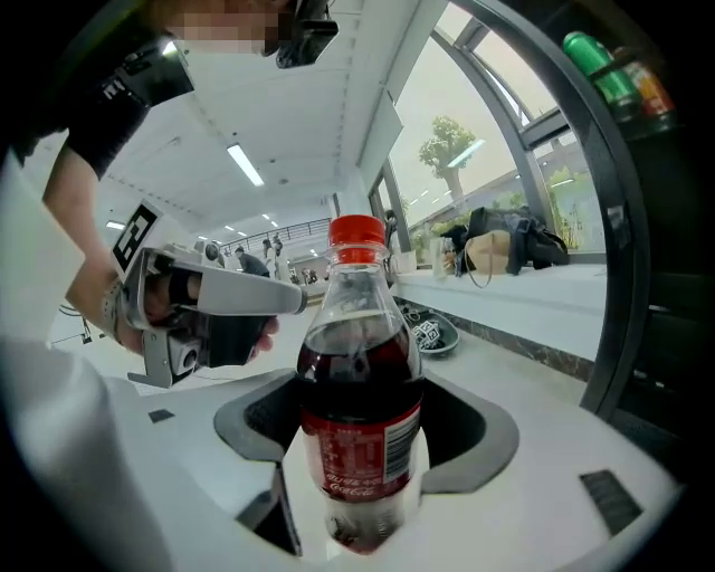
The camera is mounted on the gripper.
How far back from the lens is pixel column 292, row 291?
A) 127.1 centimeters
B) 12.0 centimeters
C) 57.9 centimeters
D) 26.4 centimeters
B

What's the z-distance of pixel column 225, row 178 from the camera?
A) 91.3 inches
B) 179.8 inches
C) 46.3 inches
A

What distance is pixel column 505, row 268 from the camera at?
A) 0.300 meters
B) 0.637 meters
B

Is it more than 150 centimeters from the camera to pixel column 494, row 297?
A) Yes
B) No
B

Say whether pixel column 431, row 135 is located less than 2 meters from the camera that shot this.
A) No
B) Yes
B

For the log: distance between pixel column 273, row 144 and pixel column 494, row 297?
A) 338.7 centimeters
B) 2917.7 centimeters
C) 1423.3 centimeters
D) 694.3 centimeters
A

